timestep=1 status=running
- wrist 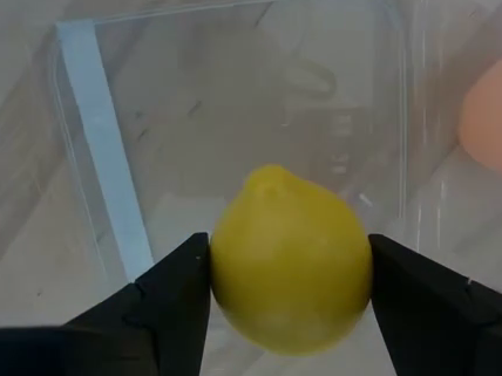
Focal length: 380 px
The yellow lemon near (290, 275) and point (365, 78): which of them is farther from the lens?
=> Point (365, 78) is the more distant one.
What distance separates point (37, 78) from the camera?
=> Roughly 126 millimetres from the viewpoint.
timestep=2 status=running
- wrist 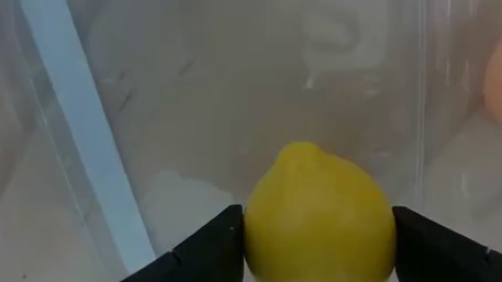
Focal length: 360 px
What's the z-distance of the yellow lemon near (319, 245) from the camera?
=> The depth is 80 millimetres.
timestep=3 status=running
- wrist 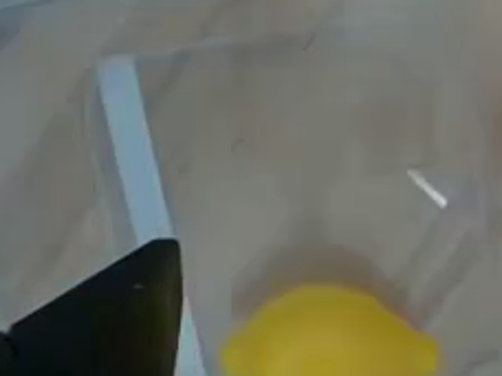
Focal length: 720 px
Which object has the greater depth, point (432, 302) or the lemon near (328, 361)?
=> The more distant is point (432, 302).
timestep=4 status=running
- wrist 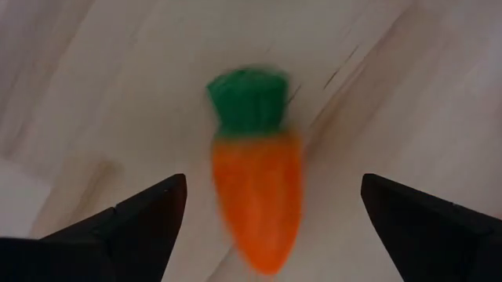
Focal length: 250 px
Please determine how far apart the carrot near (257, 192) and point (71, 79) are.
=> Estimated: 95 millimetres.
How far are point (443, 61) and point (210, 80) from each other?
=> Estimated: 113 millimetres.
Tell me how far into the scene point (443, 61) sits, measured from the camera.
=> Roughly 123 millimetres.
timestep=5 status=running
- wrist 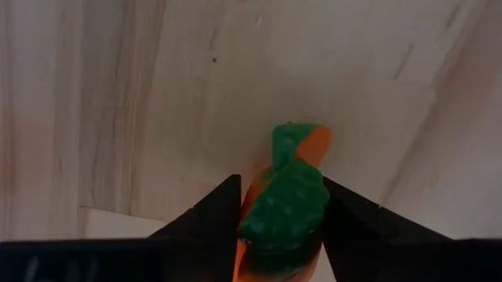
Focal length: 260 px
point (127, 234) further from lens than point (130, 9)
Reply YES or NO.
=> YES.
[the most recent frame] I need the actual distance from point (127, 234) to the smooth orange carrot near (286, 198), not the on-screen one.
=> About 88 millimetres apart.
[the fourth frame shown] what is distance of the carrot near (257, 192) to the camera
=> Somewhere near 107 millimetres.
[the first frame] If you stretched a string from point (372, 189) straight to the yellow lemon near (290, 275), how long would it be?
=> About 74 millimetres apart.
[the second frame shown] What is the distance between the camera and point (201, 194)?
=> It's about 123 millimetres away.
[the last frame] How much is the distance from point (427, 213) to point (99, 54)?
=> My estimate is 164 millimetres.
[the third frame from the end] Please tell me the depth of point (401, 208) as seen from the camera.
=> It's 229 millimetres away.
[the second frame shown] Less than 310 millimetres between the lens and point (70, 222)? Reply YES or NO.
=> YES.
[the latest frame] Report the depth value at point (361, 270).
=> 67 millimetres or so.
